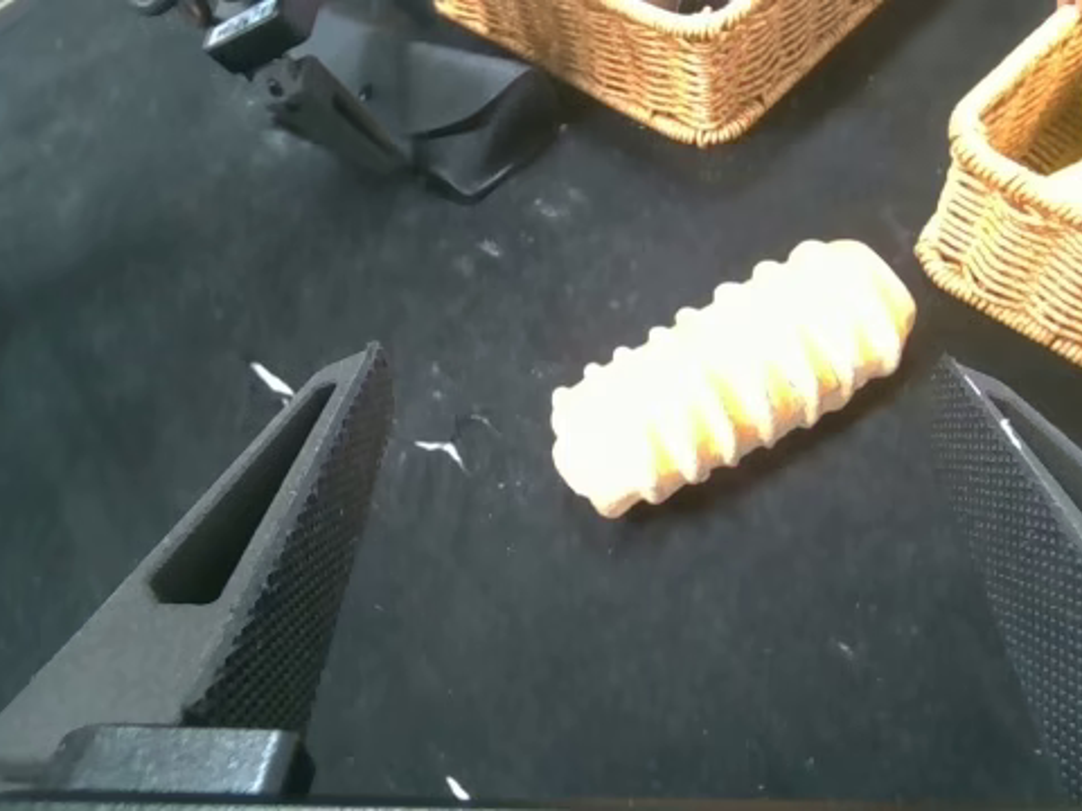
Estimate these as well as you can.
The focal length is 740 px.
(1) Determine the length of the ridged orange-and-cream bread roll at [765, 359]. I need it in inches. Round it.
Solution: 6
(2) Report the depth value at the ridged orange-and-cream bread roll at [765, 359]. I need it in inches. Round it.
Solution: 10
